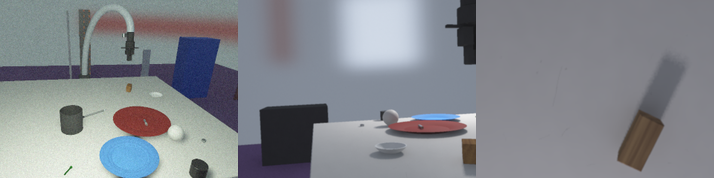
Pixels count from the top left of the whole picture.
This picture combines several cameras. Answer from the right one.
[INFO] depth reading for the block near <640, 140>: 29.4 cm
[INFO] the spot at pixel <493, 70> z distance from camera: 35.1 cm
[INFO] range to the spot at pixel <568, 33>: 33.8 cm
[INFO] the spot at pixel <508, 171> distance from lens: 35.7 cm
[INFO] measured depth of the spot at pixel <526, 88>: 34.8 cm
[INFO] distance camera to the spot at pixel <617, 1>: 32.9 cm
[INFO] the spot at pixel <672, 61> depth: 32.5 cm
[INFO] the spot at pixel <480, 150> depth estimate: 35.9 cm
